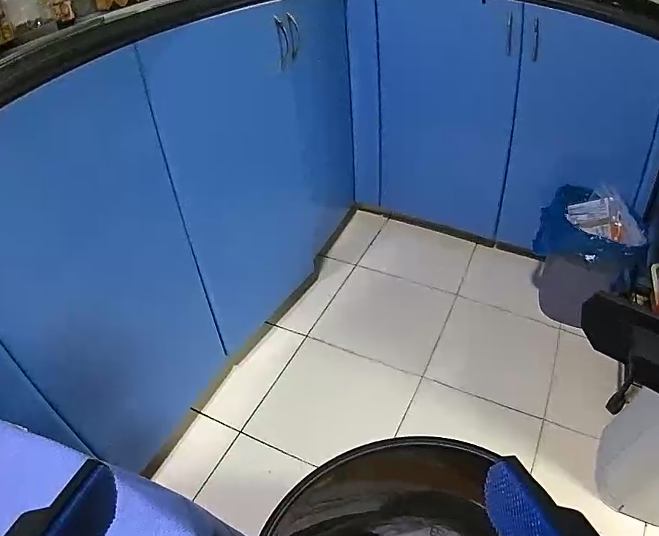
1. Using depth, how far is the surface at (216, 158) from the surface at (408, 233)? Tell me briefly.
Roughly 773 millimeters in a straight line.
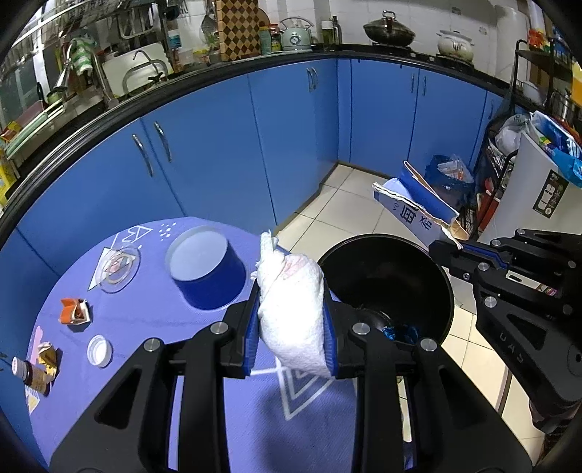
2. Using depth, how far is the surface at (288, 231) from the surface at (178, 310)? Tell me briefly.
Roughly 903 millimeters in a straight line.
